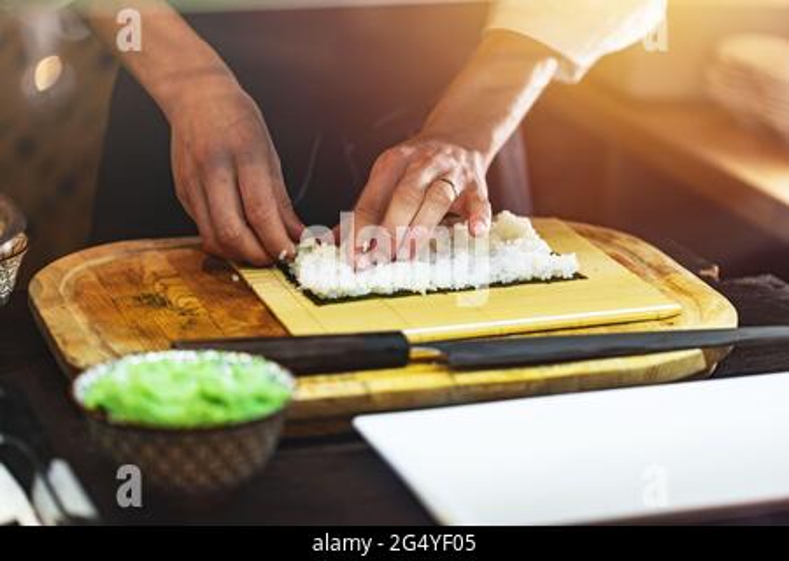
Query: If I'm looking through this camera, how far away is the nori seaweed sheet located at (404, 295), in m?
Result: 1.369 meters.
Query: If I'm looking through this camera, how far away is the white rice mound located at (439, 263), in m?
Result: 1.401 meters.
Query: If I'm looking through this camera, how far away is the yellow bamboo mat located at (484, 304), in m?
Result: 1.358 meters.
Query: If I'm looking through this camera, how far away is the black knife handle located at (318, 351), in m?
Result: 1.225 meters.
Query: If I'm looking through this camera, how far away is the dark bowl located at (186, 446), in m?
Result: 1.102 meters.
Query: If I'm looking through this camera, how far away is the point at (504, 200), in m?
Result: 1.842 meters.
